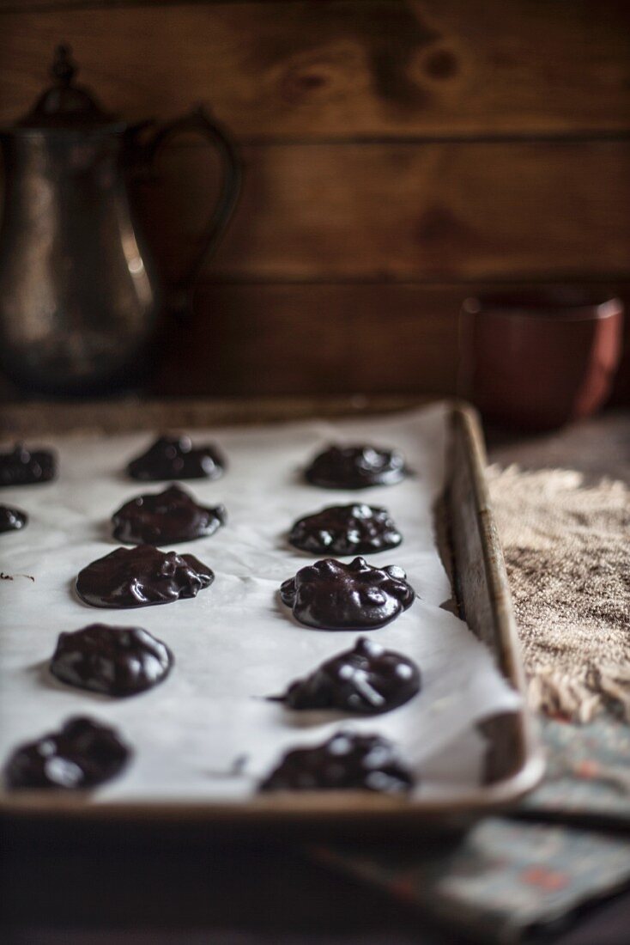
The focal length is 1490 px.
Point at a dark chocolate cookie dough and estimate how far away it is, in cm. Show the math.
Position in the image: (343, 766)
Opposite edges: (262, 782), (403, 765)
Apparent size = √((403 - 262)² + (782 - 765)²) = 142 px
True size ≈ 5.8 cm
Distance = focal length · true size / apparent size = 1490 · 5.8 / 142 = 60.9 cm
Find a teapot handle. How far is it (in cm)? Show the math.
Position in the image: (223, 199)
Opposite edges: (185, 313), (206, 111)
Apparent size = √((206 - 185)² + (313 - 111)²) = 203 px
True size ≈ 13.3 cm
Distance = focal length · true size / apparent size = 1490 · 13.3 / 203 = 97.6 cm
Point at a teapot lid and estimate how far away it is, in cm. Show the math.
Position in the image: (65, 100)
Opposite edges: (57, 46), (69, 129)
Apparent size = √((69 - 57)² + (129 - 46)²) = 84 px
True size ≈ 5.2 cm
Distance = focal length · true size / apparent size = 1490 · 5.2 / 84 = 92.2 cm
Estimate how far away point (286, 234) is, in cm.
105.5
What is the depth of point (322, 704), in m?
0.66
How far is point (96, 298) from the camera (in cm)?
94.5
